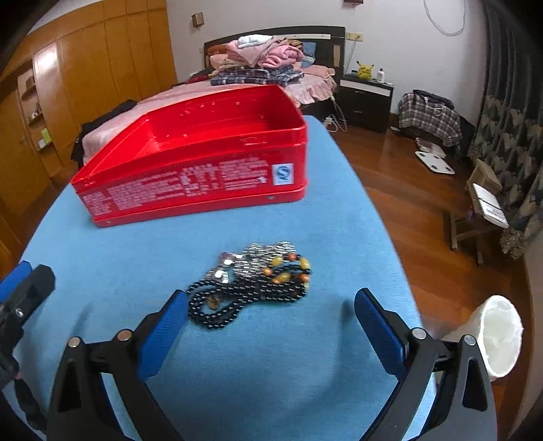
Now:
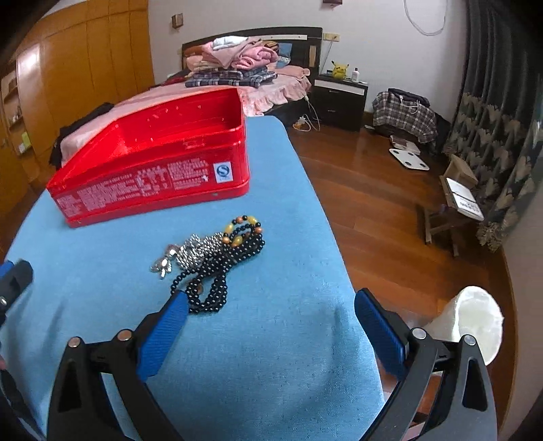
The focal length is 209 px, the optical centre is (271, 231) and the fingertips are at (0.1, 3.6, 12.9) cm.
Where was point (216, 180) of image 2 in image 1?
[273, 182]
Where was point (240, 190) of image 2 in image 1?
[297, 194]
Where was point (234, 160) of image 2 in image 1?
[296, 162]
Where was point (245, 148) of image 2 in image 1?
[306, 149]
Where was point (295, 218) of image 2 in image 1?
[358, 228]
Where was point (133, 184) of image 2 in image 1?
[177, 182]
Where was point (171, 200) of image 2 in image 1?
[221, 201]
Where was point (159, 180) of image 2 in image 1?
[208, 179]
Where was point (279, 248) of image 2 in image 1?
[345, 259]
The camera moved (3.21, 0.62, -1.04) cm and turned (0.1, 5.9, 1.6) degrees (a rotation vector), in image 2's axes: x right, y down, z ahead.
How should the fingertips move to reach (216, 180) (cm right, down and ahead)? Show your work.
In image 1: (273, 182)
Lens distortion: too large to triangulate
Depth by eye ≈ 17.4 cm
Right of the camera ≈ -4.8 cm
Down from the camera ≈ -4.4 cm
From the fingertips = (right, down, depth) - fingertips = (-4.8, -4.4, 17.4) - (0.1, 3.6, 12.9) = (-4.9, -8.0, 4.5) cm
Between the fingers? no
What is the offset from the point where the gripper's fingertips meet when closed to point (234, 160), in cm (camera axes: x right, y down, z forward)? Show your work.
In image 1: (296, 162)
Lens distortion: too large to triangulate
Depth by eye ≈ 16.4 cm
Right of the camera ≈ -3.1 cm
Down from the camera ≈ -5.9 cm
From the fingertips = (right, down, depth) - fingertips = (-3.1, -5.9, 16.4) - (0.1, 3.6, 12.9) = (-3.2, -9.5, 3.5) cm
Between the fingers? no
